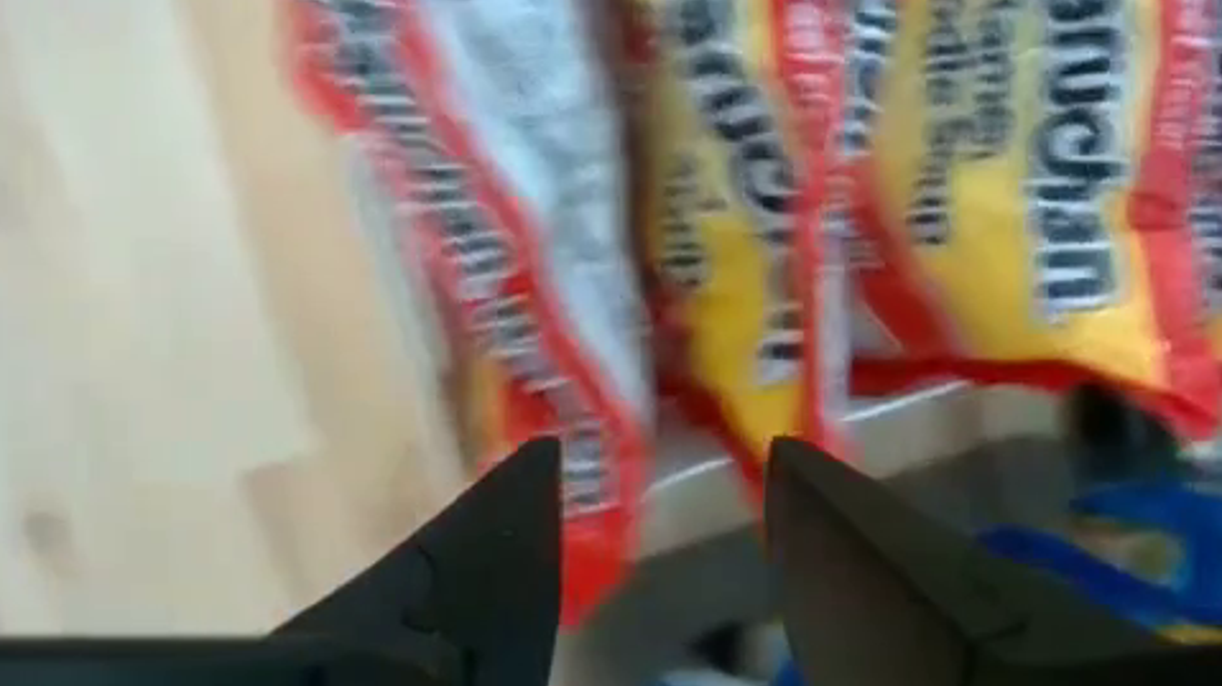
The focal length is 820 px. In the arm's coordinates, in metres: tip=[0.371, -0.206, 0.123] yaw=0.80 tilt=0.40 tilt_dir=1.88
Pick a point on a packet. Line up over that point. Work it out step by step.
Packet: pixel (1047, 82)
Going straight down, the gripper lands at: (618, 443)
Gap right in the picture ~ 0.076 m
Gap up in the picture ~ 0.063 m
Picture right, in the arm's axes = (cos(yaw), sin(yaw)) = (cos(0.80), sin(0.80)) = (0.697, 0.717)
Picture up, in the arm's axes = (-sin(yaw), cos(yaw)) = (-0.717, 0.697)
Move = gap right * picture right + gap up * picture up = 0.076 * (0.697, 0.717) + 0.063 * (-0.717, 0.697) = (0.008, 0.098) m
New position = tip + move = (0.371, -0.206) + (0.008, 0.098) = (0.379, -0.108) m
Length of the move = sqrt(0.008**2 + 0.098**2) = 0.098 m
Lined up before the move (within 0.02 m)? 0.098 >= 0.02, so no
